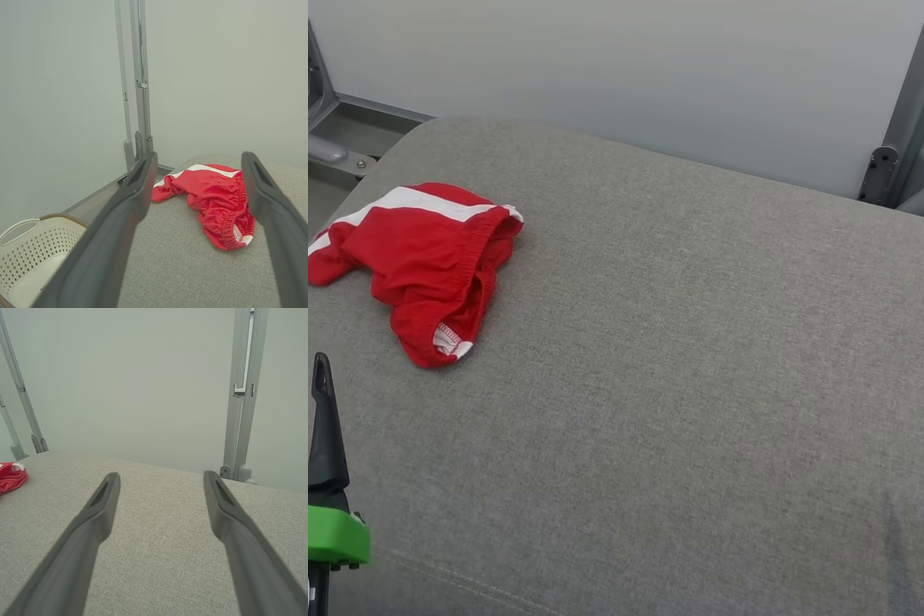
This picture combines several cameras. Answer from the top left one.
Q1. How far is the garment located at (214, 197) away from the basket located at (29, 253)?
A1. 61.1 centimetres

Q2. dist pixel (49, 138) to pixel (37, 211)?
A2. 23.8 centimetres

Q3. Taking 160 centimetres as the threshold, is pixel (61, 66) beyond it from the camera?
A3. No

Q4. More than 64 centimetres between the camera and the garment located at (214, 197)?
A4. No

